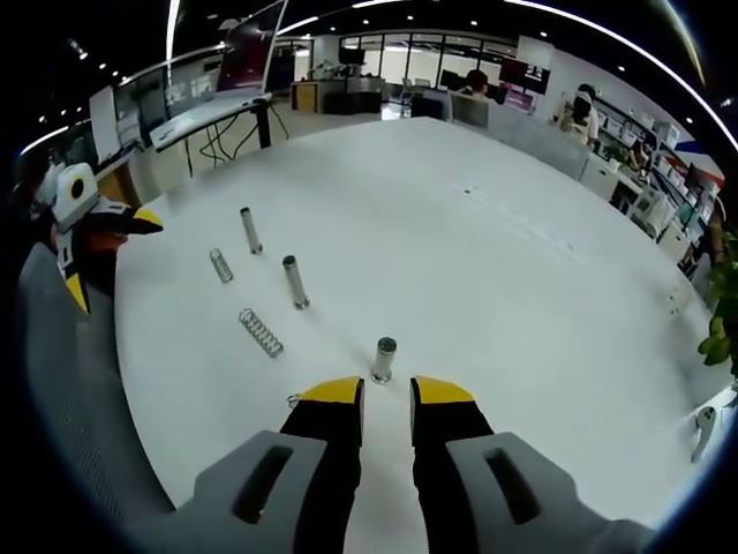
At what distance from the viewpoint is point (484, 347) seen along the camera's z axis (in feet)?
0.66

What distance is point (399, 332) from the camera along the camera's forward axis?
0.684ft

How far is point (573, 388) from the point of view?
16.4 cm

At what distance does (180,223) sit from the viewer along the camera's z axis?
11.98 inches

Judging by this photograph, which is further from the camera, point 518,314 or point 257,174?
point 257,174

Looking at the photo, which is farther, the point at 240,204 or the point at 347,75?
the point at 347,75

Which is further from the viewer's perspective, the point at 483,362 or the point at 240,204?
the point at 240,204

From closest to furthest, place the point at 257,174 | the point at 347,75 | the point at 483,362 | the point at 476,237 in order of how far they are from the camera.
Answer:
the point at 483,362 < the point at 476,237 < the point at 257,174 < the point at 347,75

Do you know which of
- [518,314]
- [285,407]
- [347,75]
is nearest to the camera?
[285,407]

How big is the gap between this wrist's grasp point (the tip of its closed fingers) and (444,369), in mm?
81

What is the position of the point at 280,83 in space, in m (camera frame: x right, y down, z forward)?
(-2.096, -4.027, 3.757)

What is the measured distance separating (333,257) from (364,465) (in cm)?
20.8

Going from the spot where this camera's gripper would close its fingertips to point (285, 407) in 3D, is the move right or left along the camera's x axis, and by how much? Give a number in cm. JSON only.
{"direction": "left", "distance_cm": 7.5}

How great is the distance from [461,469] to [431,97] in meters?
4.95

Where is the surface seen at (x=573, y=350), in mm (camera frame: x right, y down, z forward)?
(214, 86, 195)

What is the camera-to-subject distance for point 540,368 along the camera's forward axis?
183 mm

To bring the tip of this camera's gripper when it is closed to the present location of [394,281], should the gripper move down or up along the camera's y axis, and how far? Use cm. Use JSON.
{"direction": "up", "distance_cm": 5.2}

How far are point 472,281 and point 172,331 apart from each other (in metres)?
0.33

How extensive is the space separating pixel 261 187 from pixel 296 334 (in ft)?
1.01

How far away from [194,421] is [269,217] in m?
0.28

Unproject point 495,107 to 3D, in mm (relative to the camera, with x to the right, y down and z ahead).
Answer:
(533, -750, 839)

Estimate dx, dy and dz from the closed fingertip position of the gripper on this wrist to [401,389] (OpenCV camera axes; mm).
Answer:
(14, 29, 47)

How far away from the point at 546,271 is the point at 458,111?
2.20 m

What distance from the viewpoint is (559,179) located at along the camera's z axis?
601mm

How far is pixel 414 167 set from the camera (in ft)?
1.54

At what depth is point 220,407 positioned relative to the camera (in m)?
0.14

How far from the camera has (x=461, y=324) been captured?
218 millimetres
